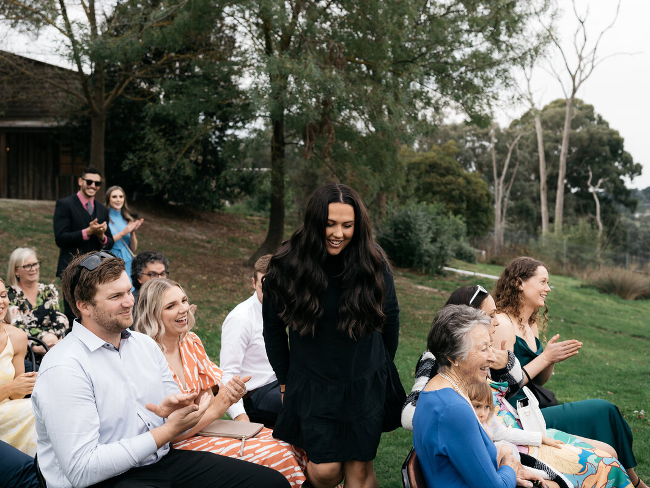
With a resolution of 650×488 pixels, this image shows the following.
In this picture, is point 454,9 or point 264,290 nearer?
point 264,290

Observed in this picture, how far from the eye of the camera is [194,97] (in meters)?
12.7

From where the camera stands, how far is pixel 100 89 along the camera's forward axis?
14919 millimetres

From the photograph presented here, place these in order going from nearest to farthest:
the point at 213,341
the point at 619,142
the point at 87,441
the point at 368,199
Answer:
the point at 87,441
the point at 213,341
the point at 368,199
the point at 619,142

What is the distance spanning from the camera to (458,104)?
1432 cm

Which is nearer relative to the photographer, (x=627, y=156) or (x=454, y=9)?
(x=454, y=9)

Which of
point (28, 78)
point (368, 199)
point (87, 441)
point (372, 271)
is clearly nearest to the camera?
point (87, 441)

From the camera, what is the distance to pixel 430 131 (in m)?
13.7

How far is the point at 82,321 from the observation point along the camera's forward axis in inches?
101

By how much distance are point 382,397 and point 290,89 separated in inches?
327

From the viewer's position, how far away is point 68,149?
68.6 ft

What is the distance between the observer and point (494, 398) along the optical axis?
11.0 ft

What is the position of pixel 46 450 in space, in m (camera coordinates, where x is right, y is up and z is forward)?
(-1.17, -0.86, 2.41)

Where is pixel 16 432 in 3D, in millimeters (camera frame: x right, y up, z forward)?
(-1743, -1063, 3243)

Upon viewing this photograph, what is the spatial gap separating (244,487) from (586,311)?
14.2 m

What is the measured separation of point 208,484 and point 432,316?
9.96 metres

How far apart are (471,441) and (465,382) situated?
1.13ft

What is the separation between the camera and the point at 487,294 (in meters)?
3.41

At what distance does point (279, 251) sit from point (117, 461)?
1.24 m

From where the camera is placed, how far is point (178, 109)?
12.6 m

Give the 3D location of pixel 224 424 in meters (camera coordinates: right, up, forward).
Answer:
(-0.57, -1.03, 3.27)

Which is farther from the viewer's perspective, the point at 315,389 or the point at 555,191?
the point at 555,191

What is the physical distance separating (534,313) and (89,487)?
10.3ft
